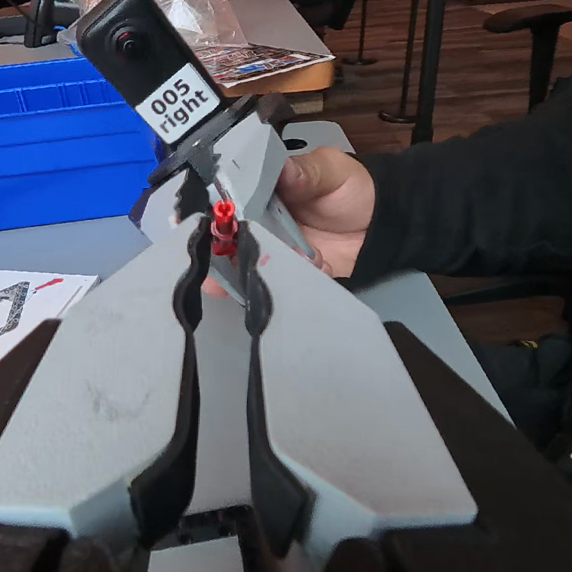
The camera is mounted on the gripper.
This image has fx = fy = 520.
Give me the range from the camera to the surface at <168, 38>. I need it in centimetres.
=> About 25.9 cm
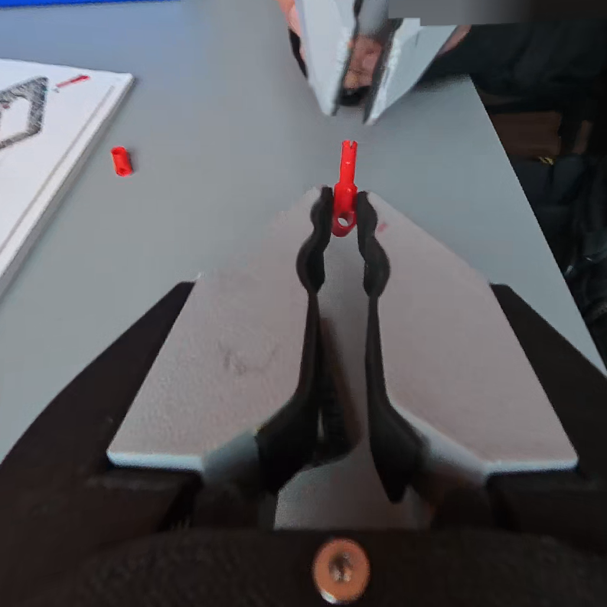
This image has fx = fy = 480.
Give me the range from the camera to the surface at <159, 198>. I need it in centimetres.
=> About 25.0 cm
